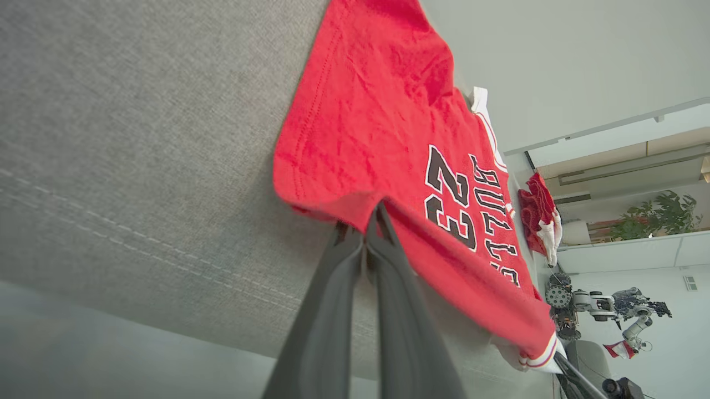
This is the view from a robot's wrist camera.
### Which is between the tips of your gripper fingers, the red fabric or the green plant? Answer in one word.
Fabric

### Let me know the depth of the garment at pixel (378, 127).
approx. 0.21 m

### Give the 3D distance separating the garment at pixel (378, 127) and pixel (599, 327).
approx. 3.31 m

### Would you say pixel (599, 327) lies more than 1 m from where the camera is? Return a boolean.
true

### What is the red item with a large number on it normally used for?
Wearing as a sports top

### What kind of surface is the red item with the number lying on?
It is lying on a grey woven surface with stitched seams.

